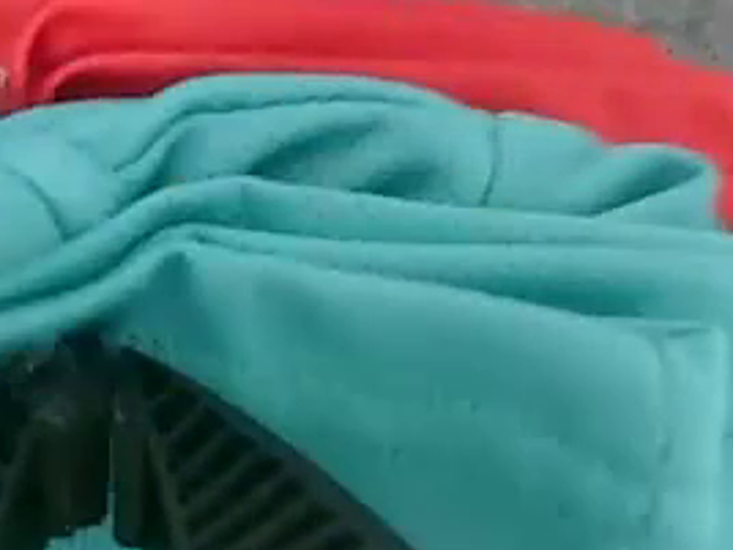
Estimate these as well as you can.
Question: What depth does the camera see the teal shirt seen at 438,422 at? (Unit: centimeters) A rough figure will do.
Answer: approx. 13 cm

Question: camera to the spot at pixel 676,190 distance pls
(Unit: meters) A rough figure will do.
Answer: approx. 0.15 m

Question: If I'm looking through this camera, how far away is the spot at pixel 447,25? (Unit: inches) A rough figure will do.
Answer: approx. 6 in

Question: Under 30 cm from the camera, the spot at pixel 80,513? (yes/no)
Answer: yes

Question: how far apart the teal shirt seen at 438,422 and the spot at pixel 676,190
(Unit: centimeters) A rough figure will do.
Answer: approx. 4 cm

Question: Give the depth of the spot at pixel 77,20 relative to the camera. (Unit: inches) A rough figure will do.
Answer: approx. 6 in

